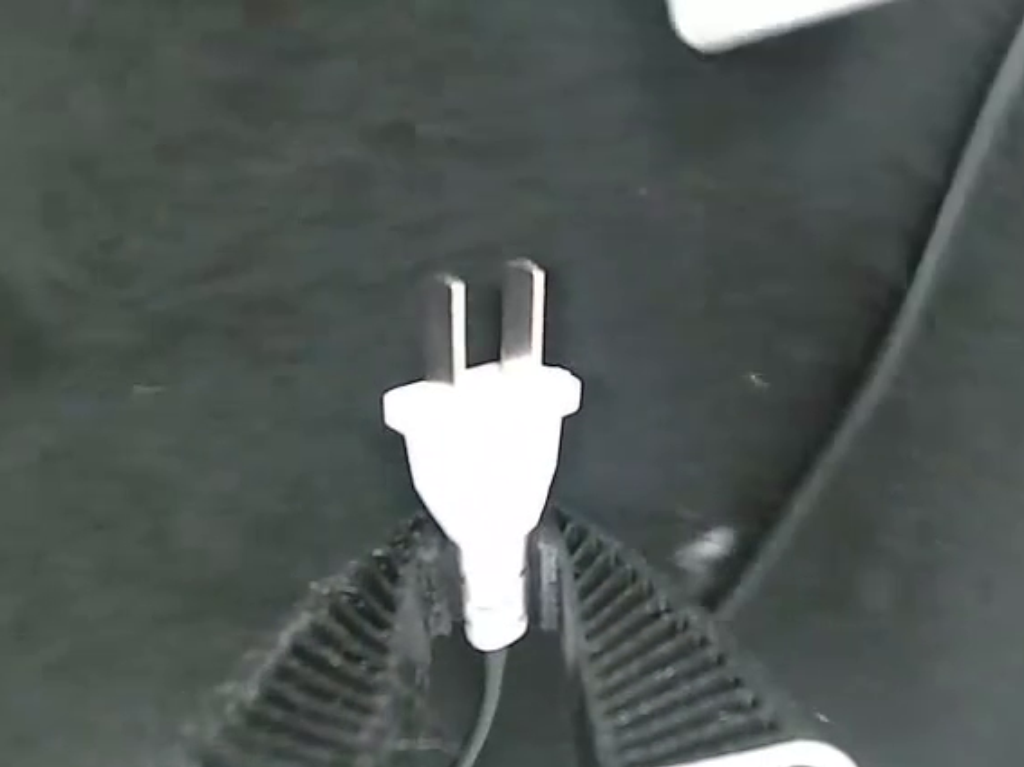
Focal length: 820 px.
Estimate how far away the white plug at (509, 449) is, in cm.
10.8
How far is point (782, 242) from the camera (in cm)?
11.9
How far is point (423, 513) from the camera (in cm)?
11.6
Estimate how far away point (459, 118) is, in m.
0.10
